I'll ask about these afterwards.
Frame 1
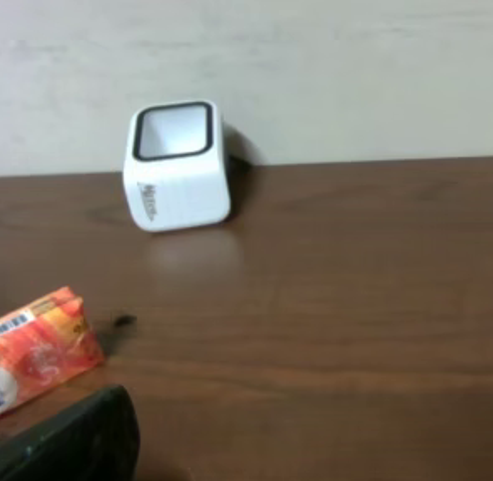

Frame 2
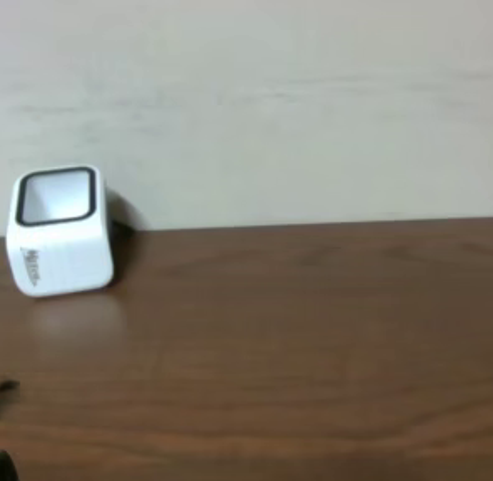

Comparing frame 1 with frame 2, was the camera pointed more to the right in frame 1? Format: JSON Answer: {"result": "no"}
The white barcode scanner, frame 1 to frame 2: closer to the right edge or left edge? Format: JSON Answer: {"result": "left edge"}
